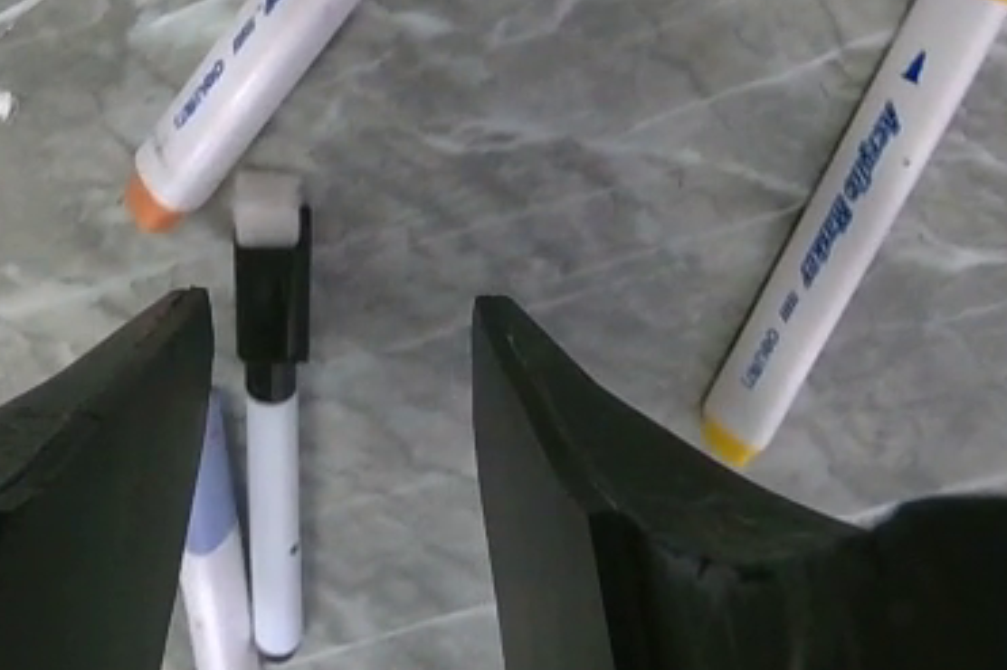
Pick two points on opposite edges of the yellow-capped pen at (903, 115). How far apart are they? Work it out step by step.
True size ≈ 1.2 cm
Edge pixels: (866, 95), (940, 135)
Size in pixels = √((940 − 866)² + (135 − 95)²) = 84 px
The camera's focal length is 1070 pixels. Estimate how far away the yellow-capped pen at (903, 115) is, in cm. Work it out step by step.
Distance = focal length × true size / size in pixels = 1070 × 1.2 / 84 = 15.3 cm
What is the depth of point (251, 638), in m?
0.220
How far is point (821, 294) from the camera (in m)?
0.178
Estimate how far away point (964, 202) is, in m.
0.182
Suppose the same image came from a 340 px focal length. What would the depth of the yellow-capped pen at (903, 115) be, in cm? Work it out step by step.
Distance = focal length × true size / size in pixels = 340 × 1.2 / 84 = 4.9 cm
